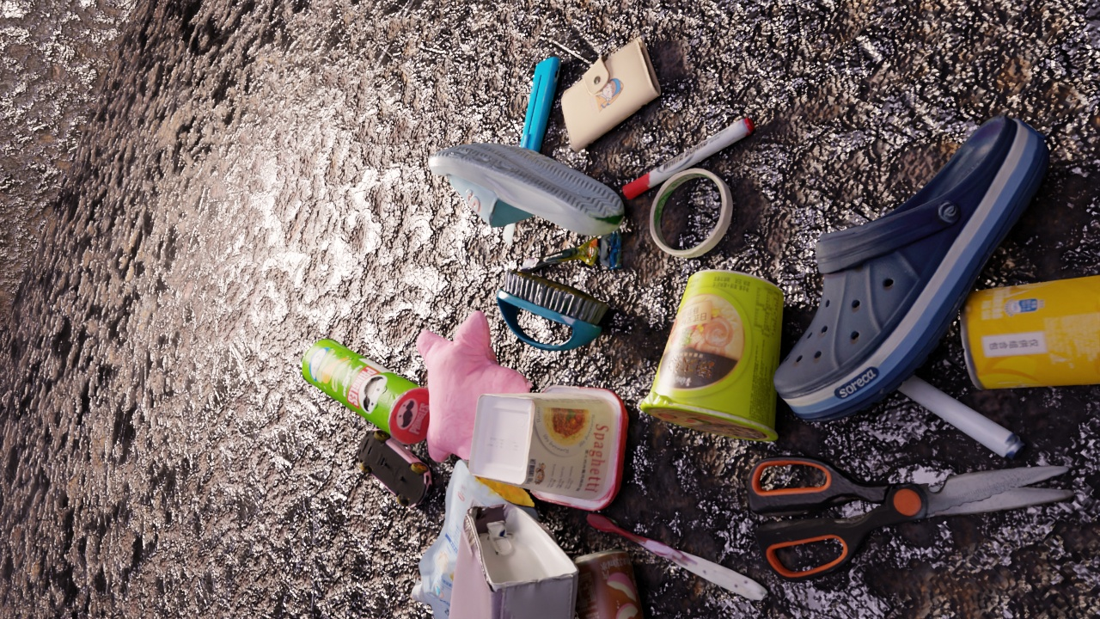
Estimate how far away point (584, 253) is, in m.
0.838
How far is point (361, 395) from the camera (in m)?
0.973
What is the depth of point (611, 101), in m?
0.842
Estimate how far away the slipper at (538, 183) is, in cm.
85.7
